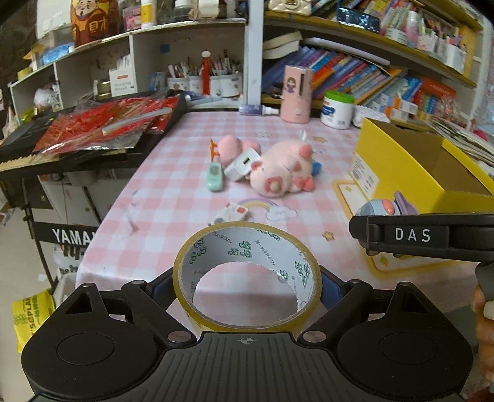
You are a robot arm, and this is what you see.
Tell me which is smaller in real life, the white charger or the pink plush pig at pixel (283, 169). the white charger
How must the white charger at pixel (239, 168) translate in the camera frame (left/right, up/down, forward/back) to arrive where the pink plush pig at pixel (283, 169) is? No need to be exact. right: 64 millimeters, then down: 4 millimeters, then back: 13 millimeters
The pink plush pig is the target. Does the yellow cardboard box at pixel (438, 191) need to go farther from the camera or closer to it to reach it? Answer with one word. farther
Moving the pink plush pig toward the yellow cardboard box at pixel (438, 191): is that a move to the left or to the right in this view? right
Compared with the yellow tape roll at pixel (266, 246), which side is the yellow cardboard box at pixel (438, 191) on in the image, left or right? right
Compared with the pink plush pig, is the yellow tape roll farther from the camera or closer to it? closer
